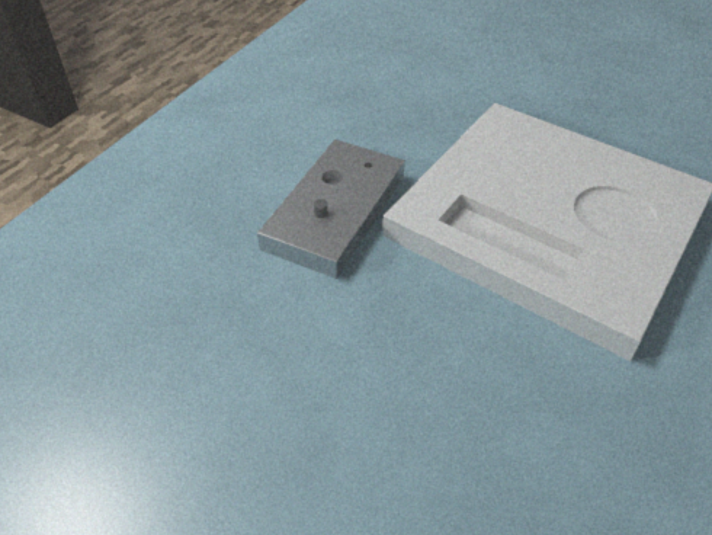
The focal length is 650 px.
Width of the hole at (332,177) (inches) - 0.5 inches
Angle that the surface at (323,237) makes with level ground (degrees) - 0 deg
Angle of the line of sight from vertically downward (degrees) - 41 deg
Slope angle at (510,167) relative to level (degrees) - 0 deg
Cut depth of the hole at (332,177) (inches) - 0.3 inches
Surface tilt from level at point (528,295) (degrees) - 89 deg
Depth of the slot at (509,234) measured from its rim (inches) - 0.4 inches
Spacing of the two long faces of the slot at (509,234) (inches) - 1.1 inches
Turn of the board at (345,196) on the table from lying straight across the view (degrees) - 64 deg
